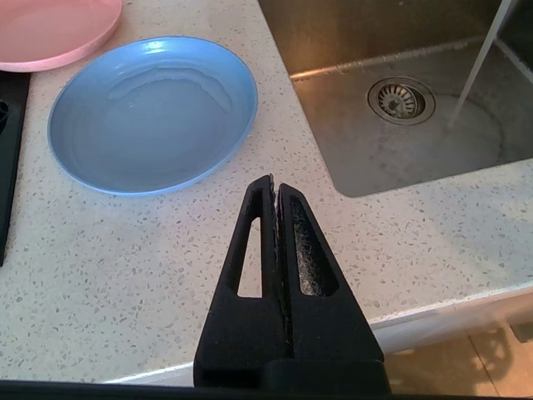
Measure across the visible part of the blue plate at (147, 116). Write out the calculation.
Actual span ≈ 19.9 cm
Edges: (48, 139), (256, 93)
Span in the image = √((256 - 48)² + (139 - 93)²) = 213 px
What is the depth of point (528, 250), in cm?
27.6
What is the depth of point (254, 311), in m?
0.08
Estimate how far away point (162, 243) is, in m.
0.30
